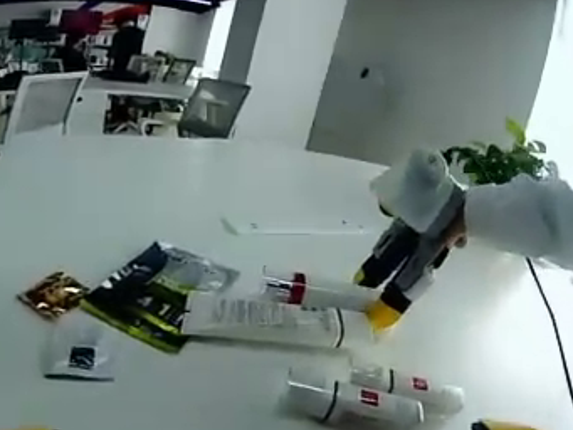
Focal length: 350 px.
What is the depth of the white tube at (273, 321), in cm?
34.8
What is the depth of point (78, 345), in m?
0.270
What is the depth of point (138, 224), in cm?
47.8
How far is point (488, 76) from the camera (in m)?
2.065
